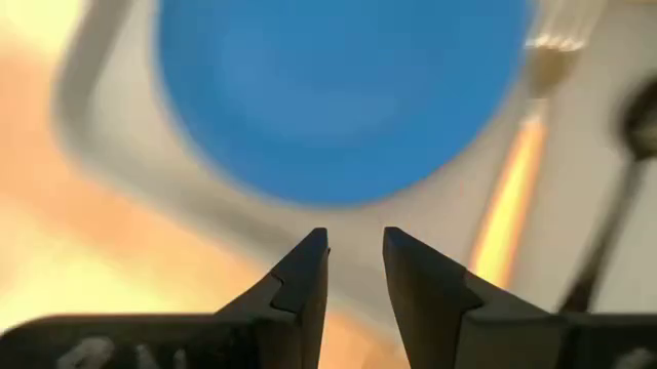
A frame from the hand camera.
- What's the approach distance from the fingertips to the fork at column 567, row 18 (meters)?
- ~0.141 meters
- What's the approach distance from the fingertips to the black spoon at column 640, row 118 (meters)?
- ~0.106 meters
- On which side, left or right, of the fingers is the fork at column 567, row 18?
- right
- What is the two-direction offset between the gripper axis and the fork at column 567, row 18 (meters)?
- 0.143 meters right, 0.080 meters up
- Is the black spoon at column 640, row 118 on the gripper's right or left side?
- right
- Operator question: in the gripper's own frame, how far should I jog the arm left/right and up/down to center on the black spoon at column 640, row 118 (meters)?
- 0.178 meters right, 0.022 meters up
